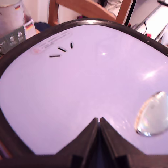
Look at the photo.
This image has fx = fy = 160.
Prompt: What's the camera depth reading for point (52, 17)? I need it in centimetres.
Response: 70cm

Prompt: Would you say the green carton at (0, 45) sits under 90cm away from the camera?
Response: yes

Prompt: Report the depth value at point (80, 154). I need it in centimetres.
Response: 8cm

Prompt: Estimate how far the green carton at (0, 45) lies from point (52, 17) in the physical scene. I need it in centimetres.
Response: 34cm

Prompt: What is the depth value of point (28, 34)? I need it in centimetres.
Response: 49cm

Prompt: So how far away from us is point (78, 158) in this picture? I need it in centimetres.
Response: 7cm

